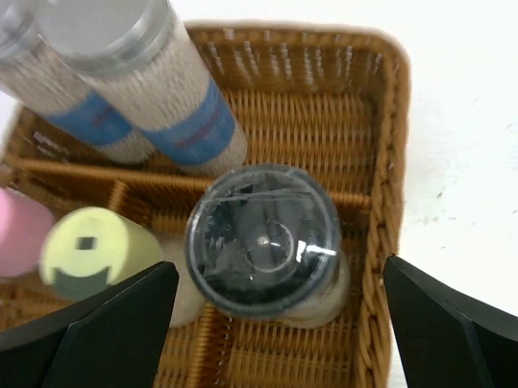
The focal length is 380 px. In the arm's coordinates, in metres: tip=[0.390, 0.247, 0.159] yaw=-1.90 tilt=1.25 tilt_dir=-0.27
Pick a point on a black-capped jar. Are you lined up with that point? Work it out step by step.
Black-capped jar: at (267, 240)
Where the gripper would land if lowered vertically: (279, 268)
Offset right in the picture ≈ -0.003 m
Offset up in the picture ≈ 0.009 m
Picture right, in the arm's axes = (cos(yaw), sin(yaw)) = (cos(-1.90), sin(-1.90)) = (-0.323, -0.946)
Picture up, in the arm's axes = (-sin(yaw), cos(yaw)) = (0.946, -0.323)
Move = offset right × picture right + offset up × picture up = -0.003 × (-0.323, -0.946) + 0.009 × (0.946, -0.323) = (0.009, 0.000) m
Target = tip + move = (0.390, 0.247) + (0.009, 0.000) = (0.399, 0.247) m
Distance to move = √(0.009² + 0.000²) = 0.009 m
Lined up (within 0.02 m)? 0.009 < 0.02, so yes
